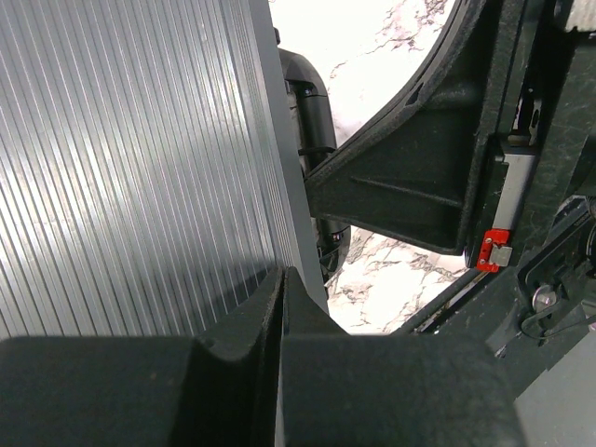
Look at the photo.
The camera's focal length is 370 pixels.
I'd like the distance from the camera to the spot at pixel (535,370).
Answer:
About 35.6 centimetres.
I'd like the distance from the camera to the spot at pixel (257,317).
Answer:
About 9.2 centimetres.
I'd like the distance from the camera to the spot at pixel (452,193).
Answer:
About 13.8 centimetres.
